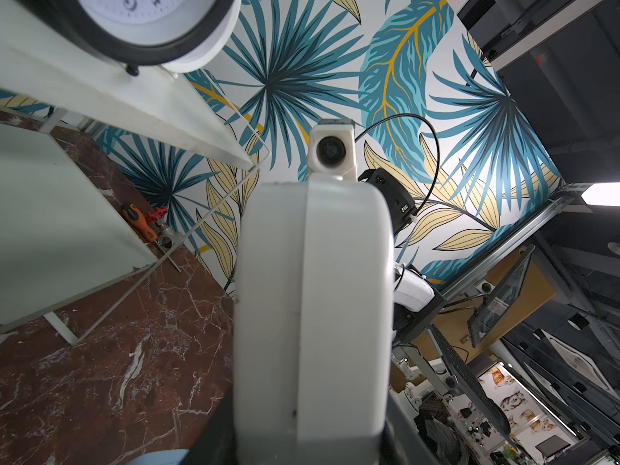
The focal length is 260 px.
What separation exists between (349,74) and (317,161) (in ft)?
2.058

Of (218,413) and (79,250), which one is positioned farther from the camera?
(79,250)

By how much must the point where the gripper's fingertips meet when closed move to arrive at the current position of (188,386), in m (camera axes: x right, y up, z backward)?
(-0.212, -0.201, -0.356)

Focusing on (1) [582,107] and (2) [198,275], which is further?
(1) [582,107]

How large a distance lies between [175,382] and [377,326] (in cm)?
49.6

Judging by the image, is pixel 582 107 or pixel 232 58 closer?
pixel 232 58

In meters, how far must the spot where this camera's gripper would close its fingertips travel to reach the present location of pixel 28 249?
0.261

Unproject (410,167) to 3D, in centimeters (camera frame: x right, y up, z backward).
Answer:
(28.5, 17.3, -74.3)

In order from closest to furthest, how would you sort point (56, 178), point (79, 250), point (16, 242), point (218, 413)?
point (218, 413) < point (16, 242) < point (79, 250) < point (56, 178)

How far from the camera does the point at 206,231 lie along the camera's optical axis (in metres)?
0.783

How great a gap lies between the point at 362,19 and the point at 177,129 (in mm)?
763

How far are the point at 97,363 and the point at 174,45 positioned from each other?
415mm

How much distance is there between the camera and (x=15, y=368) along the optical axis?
0.285 meters

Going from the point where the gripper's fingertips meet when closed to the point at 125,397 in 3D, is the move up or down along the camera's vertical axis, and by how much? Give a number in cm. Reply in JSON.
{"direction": "down", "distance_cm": 16.6}

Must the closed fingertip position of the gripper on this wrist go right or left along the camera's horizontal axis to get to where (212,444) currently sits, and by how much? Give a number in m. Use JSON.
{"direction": "left", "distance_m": 0.023}

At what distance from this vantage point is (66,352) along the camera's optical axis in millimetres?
334

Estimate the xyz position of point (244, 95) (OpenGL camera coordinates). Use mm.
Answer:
(-183, 358, -726)

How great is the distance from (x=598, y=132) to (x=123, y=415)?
3027mm

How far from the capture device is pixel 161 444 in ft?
1.172

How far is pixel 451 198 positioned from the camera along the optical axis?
0.758m

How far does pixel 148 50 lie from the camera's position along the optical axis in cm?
11.4

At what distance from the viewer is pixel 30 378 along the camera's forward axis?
0.949ft

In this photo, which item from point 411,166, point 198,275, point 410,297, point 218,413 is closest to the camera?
point 218,413

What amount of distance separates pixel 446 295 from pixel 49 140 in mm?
908

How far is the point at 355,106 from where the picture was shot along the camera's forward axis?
723 millimetres

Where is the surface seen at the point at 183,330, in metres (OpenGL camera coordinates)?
(-0.258, -0.187, -0.526)

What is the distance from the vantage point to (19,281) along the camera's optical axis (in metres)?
0.191
